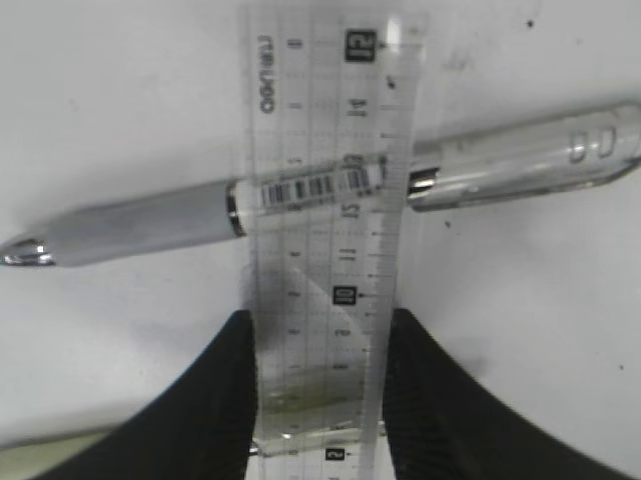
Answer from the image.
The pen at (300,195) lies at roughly 9.6 centimetres from the camera.
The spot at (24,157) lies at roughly 10.2 centimetres from the camera.
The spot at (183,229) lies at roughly 9.9 centimetres from the camera.
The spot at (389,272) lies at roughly 10.9 centimetres from the camera.
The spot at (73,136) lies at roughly 10.0 centimetres from the camera.
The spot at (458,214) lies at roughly 10.9 centimetres from the camera.
